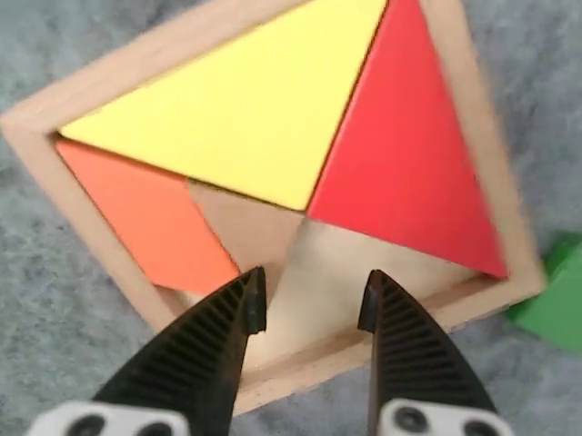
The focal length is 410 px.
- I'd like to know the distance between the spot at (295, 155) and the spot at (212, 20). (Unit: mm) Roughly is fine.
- 41mm
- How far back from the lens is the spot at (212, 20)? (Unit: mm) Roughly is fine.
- 104mm
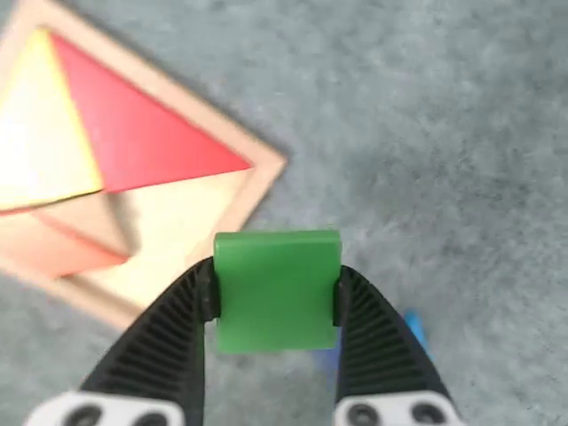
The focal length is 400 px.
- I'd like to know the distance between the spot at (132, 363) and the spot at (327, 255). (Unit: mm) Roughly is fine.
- 61mm
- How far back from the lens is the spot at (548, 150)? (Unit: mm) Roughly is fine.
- 209mm
